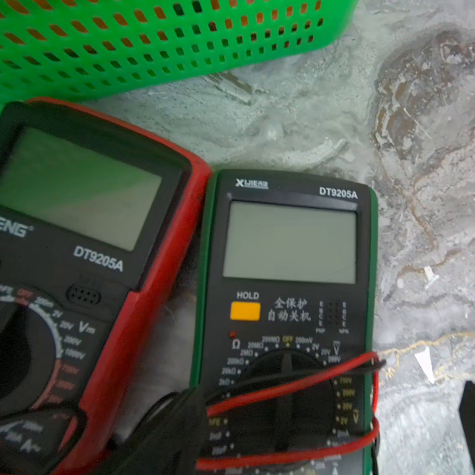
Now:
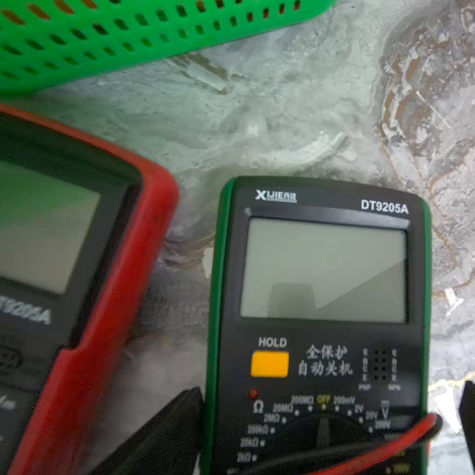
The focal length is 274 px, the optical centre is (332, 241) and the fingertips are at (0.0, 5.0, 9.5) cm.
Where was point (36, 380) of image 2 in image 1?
[111, 313]
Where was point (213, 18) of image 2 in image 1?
[246, 47]
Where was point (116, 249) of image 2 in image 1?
[172, 218]
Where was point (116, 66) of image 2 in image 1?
[165, 80]
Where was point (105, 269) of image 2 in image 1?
[164, 232]
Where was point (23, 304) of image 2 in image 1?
[103, 255]
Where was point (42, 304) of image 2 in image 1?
[117, 256]
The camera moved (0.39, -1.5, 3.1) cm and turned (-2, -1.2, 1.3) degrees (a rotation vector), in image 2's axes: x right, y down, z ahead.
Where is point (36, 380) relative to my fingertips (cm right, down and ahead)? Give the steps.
Match in image 1: (111, 313)
Lens distortion: small
Corrected for the turn = (111, 313) rotated by (2, 1.2, -1.3) degrees = (124, 307)
Disparity in x = 124 - 36 = 88 px
Pixels from centre = 124 - 332 = -208 px
Depth = (focal length · move right - pixels from centre · move ahead) / disparity = (274 · 0.39 - (-208) · 3.1) / 88 = (106.86 - (-644.8)) / 88 = 751.66 / 88 = 8.5 cm
Right of the camera ≈ -9.2 cm
Down from the camera ≈ 4.1 cm
From the fingertips = (right, down, depth) - fingertips = (-9.2, 4.1, 8.5) - (0.0, 5.0, 9.5) = (-9.2, -0.9, -1.0) cm
Between the fingers? no
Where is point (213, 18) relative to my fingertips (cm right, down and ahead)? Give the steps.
Match in image 1: (246, 47)
Lens distortion: small
Corrected for the turn = (246, 47) rotated by (2, 1.2, -1.3) degrees = (246, 36)
Disparity in x = 246 - 213 = 33 px
Pixels from centre = 246 - 332 = -86 px
Depth = (focal length · move right - pixels from centre · move ahead) / disparity = (274 · 0.39 - (-86) · 3.1) / 33 = (106.86 - (-266.6)) / 33 = 373.46 / 33 = 11.3 cm
Right of the camera ≈ -4.9 cm
Down from the camera ≈ -8.6 cm
From the fingertips = (right, down, depth) - fingertips = (-4.9, -8.6, 11.3) - (0.0, 5.0, 9.5) = (-4.9, -13.6, 1.8) cm
Between the fingers? no
